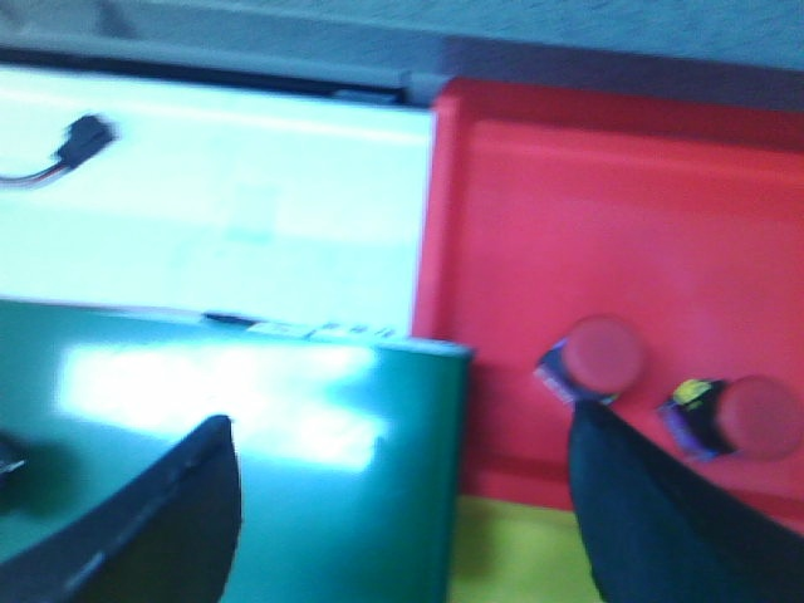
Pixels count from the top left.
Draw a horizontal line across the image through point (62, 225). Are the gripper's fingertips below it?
yep
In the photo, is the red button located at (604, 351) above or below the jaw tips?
above
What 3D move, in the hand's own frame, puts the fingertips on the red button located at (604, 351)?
9.2 centimeters to the right; 5.9 centimeters down; 16.4 centimeters forward
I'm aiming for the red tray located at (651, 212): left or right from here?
right
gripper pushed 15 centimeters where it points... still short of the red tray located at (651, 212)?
yep
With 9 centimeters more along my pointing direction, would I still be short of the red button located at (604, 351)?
yep
